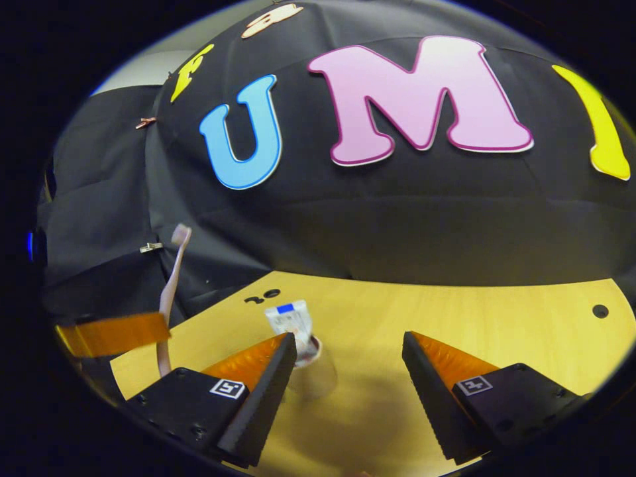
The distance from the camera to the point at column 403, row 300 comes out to 42.1 cm.
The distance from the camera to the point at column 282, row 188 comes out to 49.1 cm.
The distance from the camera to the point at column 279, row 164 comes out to 45.5 cm.
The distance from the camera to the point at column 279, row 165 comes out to 45.6 cm.
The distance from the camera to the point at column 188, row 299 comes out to 81.8 cm.
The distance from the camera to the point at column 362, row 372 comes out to 25.8 cm.
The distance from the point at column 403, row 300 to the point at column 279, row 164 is 44.2 cm.
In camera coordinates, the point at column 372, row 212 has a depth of 41.5 cm.
